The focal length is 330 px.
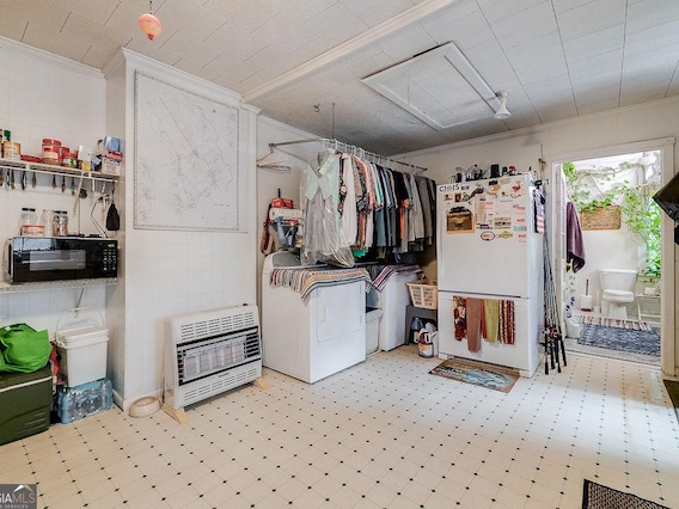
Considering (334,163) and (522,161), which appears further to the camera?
(522,161)

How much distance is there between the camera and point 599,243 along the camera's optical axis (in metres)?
5.65

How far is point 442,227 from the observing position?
11.2ft

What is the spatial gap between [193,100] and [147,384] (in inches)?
88.1

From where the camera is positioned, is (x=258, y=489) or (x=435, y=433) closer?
(x=258, y=489)

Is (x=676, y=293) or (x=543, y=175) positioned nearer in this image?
(x=676, y=293)

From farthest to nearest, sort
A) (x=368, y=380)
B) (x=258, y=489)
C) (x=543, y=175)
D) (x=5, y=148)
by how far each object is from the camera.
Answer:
1. (x=543, y=175)
2. (x=368, y=380)
3. (x=5, y=148)
4. (x=258, y=489)

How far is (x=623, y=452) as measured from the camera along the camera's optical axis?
185 cm

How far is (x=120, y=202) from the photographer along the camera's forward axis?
2474 mm

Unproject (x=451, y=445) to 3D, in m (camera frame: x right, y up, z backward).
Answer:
(0.66, -1.12, -1.95)

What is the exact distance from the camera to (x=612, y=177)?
5540mm

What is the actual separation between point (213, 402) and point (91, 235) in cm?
150

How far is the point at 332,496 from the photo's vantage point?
1561 mm

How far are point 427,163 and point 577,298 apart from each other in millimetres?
3811

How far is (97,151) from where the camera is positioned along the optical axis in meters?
2.52

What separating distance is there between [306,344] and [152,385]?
1196 millimetres

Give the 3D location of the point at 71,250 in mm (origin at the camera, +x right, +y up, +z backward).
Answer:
(-1750, 27, -2207)

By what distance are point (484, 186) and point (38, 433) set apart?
149 inches

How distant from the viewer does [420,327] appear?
3.86 m

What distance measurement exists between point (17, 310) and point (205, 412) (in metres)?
1.43

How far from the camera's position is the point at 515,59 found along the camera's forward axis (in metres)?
2.32

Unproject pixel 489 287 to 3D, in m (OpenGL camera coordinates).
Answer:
(1.41, -0.31, -3.12)

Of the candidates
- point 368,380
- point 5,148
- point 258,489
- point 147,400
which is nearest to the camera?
point 258,489
